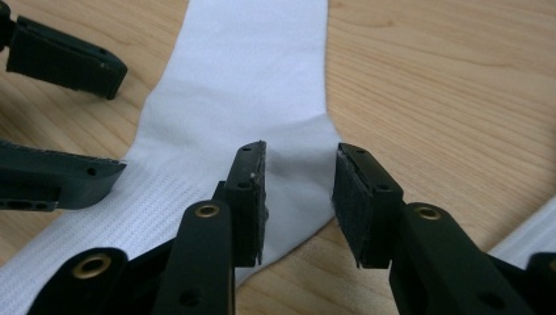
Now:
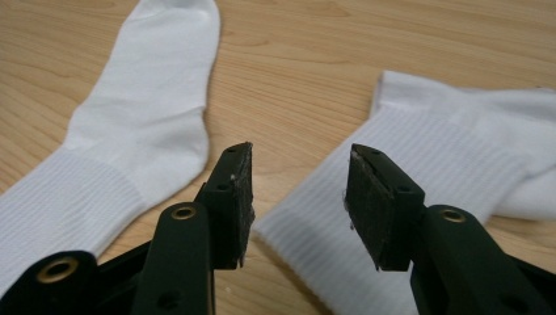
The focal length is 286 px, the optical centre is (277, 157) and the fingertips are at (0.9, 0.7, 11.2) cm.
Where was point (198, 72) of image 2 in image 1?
[309, 60]
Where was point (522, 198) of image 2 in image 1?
out of view
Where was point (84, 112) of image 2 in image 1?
[158, 101]
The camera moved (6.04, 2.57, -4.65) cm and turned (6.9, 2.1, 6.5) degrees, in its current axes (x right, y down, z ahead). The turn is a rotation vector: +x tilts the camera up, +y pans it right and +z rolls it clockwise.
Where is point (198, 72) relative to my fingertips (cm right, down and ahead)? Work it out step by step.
Match in image 1: (309, 60)
Lens distortion: small
With the camera's turn undone = (309, 60) rotated by (-6.9, -2.1, -6.5) degrees = (289, 95)
Shift in x = 289 − 198 = 91 px
Pixels from centre = 289 − 277 = 12 px
Depth = (focal length × move right − pixels from centre × move ahead) ÷ shift = (286 × 6.04 − 12 × (-4.65)) ÷ 91 = (1727.44 − (-55.8)) ÷ 91 = 1783.24 ÷ 91 = 19.6 cm
Right of the camera = (x − centre x) × depth ÷ focal length = (198 − 277) × 19.6 ÷ 286 = -5.4 cm
Down from the camera = (y − centre y) × depth ÷ focal length = (72 − 157) × 19.6 ÷ 286 = -5.8 cm
From the fingertips = (right, down, depth) − fingertips = (-5.4, -5.8, 19.6) − (0.9, 0.7, 11.2) = (-6.3, -6.5, 8.4) cm
Between the fingers? no
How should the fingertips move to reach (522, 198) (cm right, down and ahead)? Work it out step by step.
Match in image 1: out of view, so can't triangulate
Estimated depth ≈ 11.8 cm
Right of the camera = (x − centre x) × depth ÷ focal length = (522 − 277) × 11.8 ÷ 286 = 10.1 cm
Down from the camera = (y − centre y) × depth ÷ focal length = (198 − 157) × 11.8 ÷ 286 = 1.7 cm
From the fingertips = (right, down, depth) − fingertips = (10.1, 1.7, 11.8) − (0.9, 0.7, 11.2) = (9.2, 1.0, 0.6) cm
Between the fingers? no
